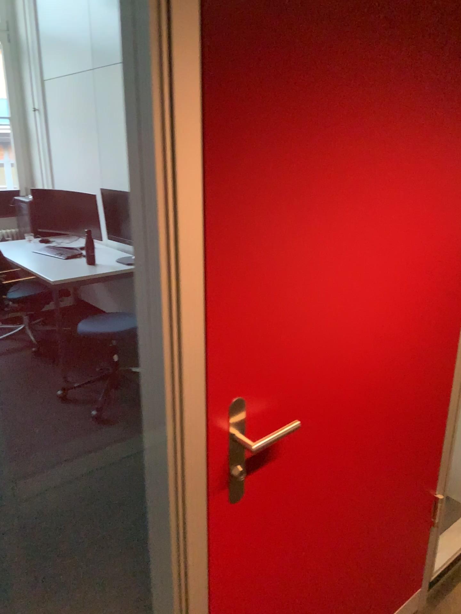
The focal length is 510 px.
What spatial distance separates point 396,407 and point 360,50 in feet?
3.00

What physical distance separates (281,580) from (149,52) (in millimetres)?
1170

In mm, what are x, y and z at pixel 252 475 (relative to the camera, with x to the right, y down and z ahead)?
(47, 364, 1061)

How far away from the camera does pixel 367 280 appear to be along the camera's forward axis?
117cm

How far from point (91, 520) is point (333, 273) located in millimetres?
1763

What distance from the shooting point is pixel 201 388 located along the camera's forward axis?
0.91 m

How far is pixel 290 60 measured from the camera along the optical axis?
86 cm

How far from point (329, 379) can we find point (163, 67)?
0.74 metres

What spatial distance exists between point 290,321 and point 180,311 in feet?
0.89

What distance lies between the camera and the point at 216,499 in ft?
3.30

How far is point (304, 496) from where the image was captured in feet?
3.96

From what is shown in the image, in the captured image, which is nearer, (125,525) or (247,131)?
(247,131)

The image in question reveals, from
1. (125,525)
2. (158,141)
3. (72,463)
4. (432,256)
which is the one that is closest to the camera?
(158,141)

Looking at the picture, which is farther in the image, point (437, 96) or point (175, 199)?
point (437, 96)

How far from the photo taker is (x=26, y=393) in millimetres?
3354

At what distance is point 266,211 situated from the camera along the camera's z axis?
2.99ft

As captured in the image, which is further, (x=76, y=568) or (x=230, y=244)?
(x=76, y=568)

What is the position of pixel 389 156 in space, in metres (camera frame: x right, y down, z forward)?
(0.35, -0.31, 1.10)

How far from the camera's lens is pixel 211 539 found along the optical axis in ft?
3.38

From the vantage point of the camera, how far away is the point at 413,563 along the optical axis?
1.74 metres

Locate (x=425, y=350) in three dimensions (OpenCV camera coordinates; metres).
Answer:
(0.55, 0.14, 1.43)

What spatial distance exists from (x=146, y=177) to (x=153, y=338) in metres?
0.26

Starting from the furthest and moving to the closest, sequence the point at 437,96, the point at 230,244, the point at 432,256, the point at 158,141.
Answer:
the point at 432,256 → the point at 437,96 → the point at 230,244 → the point at 158,141
